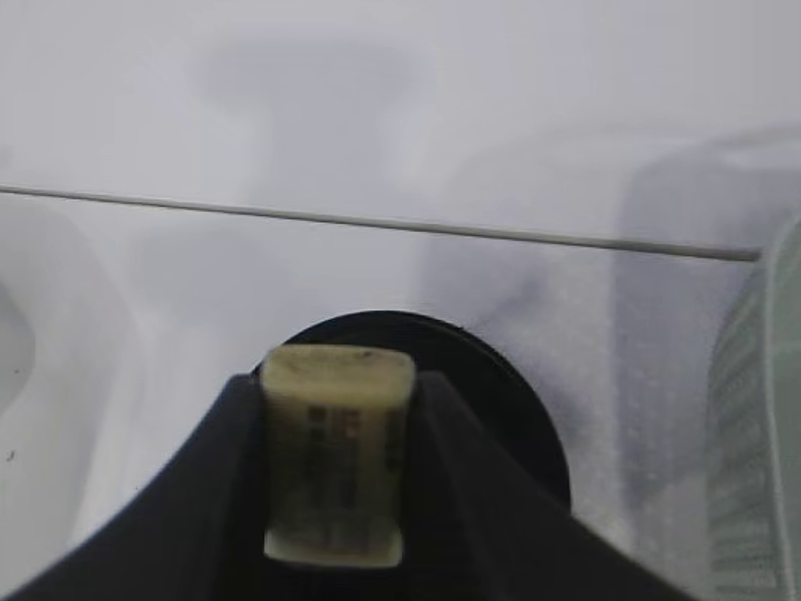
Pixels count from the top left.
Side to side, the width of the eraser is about 1.9 centimetres.
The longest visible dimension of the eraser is 3.4 centimetres.
